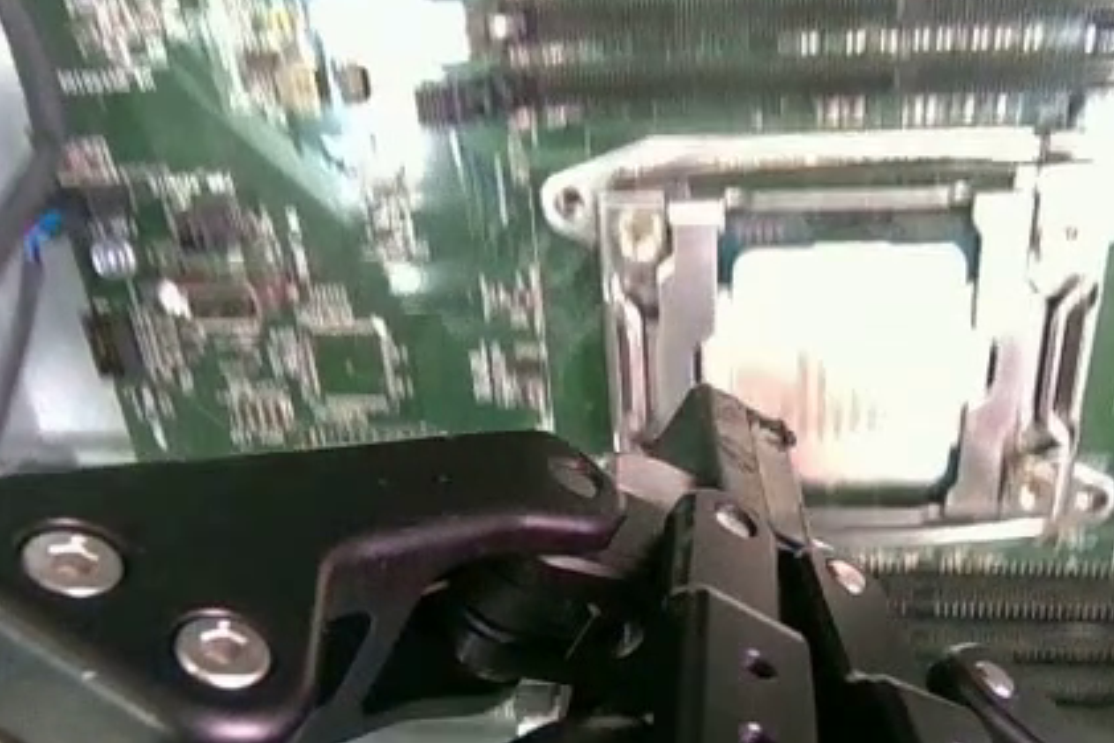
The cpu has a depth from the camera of 182 mm.
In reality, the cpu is 49 mm wide.
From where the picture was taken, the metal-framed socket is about 183 mm away.
